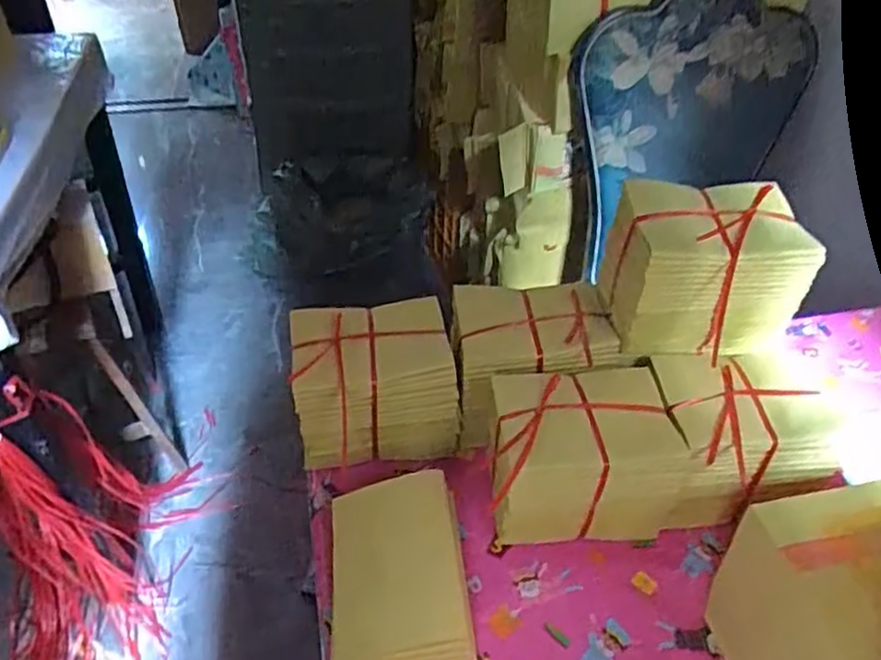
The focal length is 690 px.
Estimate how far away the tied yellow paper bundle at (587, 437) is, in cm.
68.6
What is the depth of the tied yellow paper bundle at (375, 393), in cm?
75.5
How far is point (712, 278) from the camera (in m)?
0.64
